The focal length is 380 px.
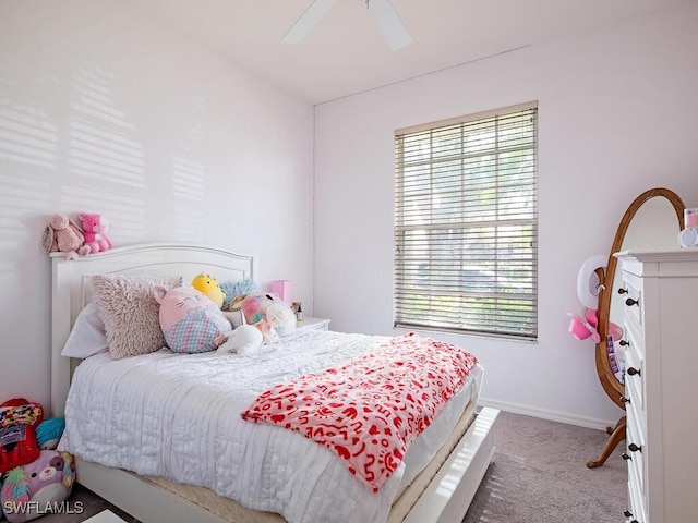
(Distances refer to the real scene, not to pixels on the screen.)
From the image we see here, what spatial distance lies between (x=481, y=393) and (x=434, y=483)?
1.74m

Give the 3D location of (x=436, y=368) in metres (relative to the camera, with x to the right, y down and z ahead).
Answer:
(0.40, 0.49, 1.75)

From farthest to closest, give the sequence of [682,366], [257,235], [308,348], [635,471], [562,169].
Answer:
[257,235] → [562,169] → [308,348] → [635,471] → [682,366]

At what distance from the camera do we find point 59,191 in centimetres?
209

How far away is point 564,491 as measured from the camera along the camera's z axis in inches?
75.7

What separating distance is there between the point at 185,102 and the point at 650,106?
3.16 m

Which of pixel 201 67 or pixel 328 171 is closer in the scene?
pixel 201 67

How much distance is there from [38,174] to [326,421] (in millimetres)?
2010

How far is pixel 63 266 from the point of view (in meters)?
2.02

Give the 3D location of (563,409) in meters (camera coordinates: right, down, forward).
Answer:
(1.56, 1.07, 2.78)

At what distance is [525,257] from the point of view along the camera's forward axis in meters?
2.97

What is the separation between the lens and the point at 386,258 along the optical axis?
356 cm

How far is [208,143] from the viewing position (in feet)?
9.59

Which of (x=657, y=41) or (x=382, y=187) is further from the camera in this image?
(x=382, y=187)

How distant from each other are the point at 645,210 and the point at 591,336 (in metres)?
0.88

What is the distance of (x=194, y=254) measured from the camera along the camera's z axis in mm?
2729

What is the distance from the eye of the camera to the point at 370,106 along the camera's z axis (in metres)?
3.64

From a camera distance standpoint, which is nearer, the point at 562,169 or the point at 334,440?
the point at 334,440

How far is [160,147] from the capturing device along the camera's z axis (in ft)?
8.53

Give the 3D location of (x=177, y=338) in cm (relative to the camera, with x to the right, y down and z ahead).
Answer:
(-90, 40, 200)

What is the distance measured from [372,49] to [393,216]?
4.47 feet

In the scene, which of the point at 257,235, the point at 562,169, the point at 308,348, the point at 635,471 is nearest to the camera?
the point at 635,471

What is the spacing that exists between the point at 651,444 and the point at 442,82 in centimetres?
303
